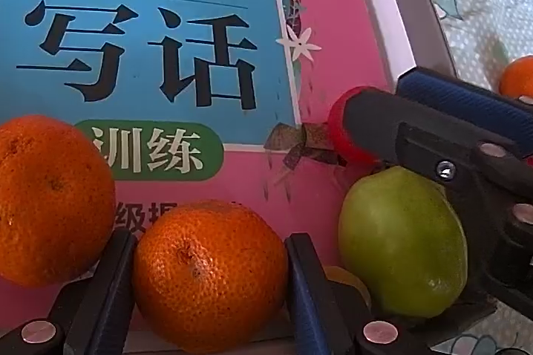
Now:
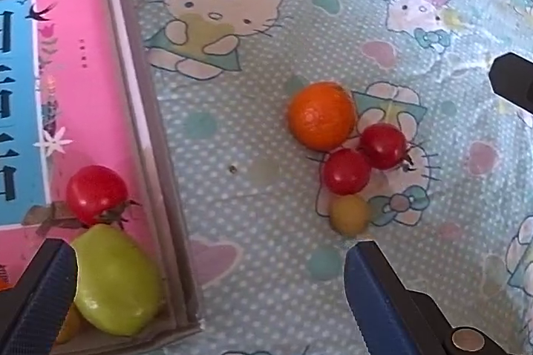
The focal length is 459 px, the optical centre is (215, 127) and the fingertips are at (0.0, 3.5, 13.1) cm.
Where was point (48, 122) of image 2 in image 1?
[291, 16]
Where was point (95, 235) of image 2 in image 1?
[402, 177]
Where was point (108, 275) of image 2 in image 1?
[439, 240]
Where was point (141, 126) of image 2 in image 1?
[400, 51]
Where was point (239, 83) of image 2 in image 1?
[463, 33]
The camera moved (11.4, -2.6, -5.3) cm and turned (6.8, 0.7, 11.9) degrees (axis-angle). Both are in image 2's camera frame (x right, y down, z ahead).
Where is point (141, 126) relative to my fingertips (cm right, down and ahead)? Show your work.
In image 1: (400, 51)
Lens distortion: significant, but it mostly cancels in the depth
With the camera's turn undone = (400, 51) rotated by (-6.8, -0.7, -11.9) degrees = (377, 71)
Shift in x = 377 - 141 = 236 px
Pixels from centre = 377 - 215 = 162 px
Depth = (focal length × move right - pixels from centre × move ahead) / shift = (459 × 11.4 - 162 × (-5.3)) / 236 = (5232.6 - (-858.6)) / 236 = 6091.2 / 236 = 25.8 cm
Right of the camera = (x - centre x) × depth / focal length = (141 - 215) × 25.8 / 459 = -4.2 cm
Down from the camera = (y - centre y) × depth / focal length = (126 - 127) × 25.8 / 459 = -0.1 cm
From the fingertips = (right, down, depth) - fingertips = (-4.2, -0.1, 25.8) - (0.0, 3.5, 13.1) = (-4.2, -3.6, 12.7) cm
Is that point where the fingertips would close? no
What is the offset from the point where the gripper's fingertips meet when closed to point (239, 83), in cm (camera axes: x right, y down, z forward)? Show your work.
In image 1: (463, 33)
Lens distortion: too large to triangulate
Estimated depth ≈ 29.6 cm
Right of the camera = (x - centre x) × depth / focal length = (239 - 215) × 29.6 / 459 = 1.5 cm
Down from the camera = (y - centre y) × depth / focal length = (83 - 127) × 29.6 / 459 = -2.8 cm
From the fingertips = (right, down, depth) - fingertips = (1.5, -2.8, 29.6) - (0.0, 3.5, 13.1) = (1.5, -6.3, 16.5) cm
Is that point where the fingertips would close? no
